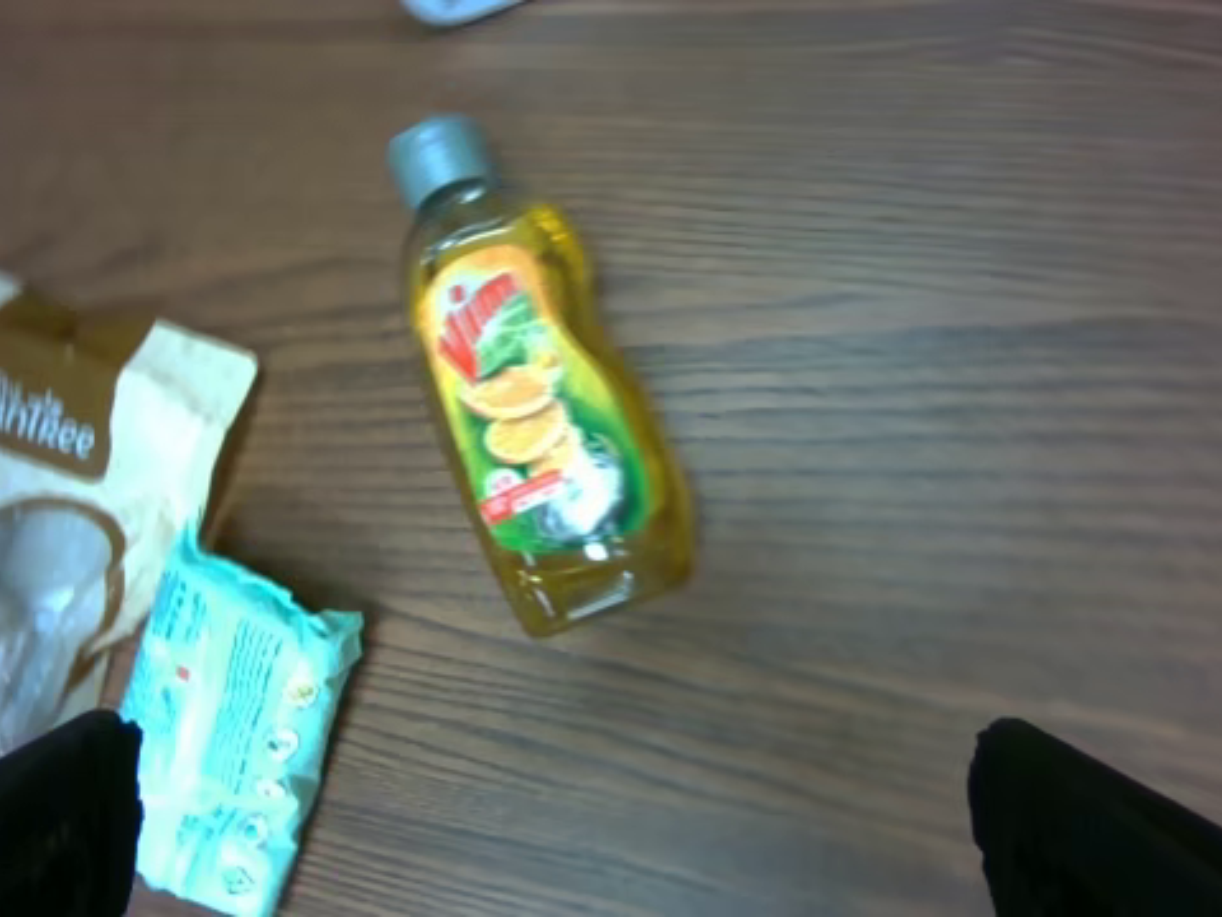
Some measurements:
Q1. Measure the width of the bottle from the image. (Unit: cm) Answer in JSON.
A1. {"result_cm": 5.7}

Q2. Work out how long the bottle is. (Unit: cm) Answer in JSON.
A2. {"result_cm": 16.3}

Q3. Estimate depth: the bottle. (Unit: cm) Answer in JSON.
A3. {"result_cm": 23.2}

